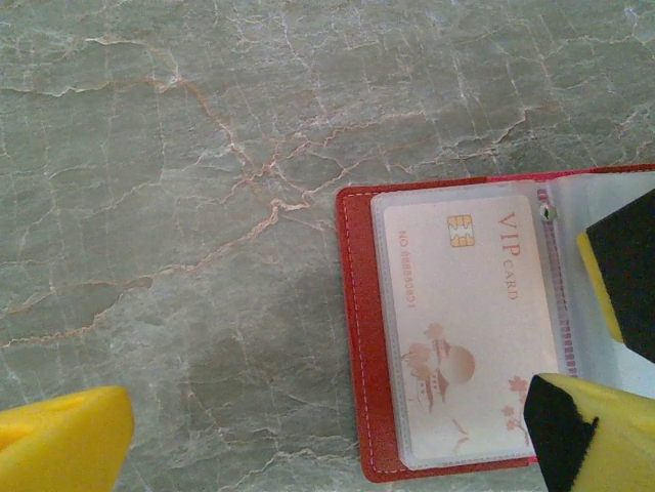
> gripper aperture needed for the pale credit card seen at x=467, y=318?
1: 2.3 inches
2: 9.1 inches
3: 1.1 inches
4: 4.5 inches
1: 2.3 inches
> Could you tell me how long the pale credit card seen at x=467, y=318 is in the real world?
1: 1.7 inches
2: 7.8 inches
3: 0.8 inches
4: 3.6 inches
4: 3.6 inches
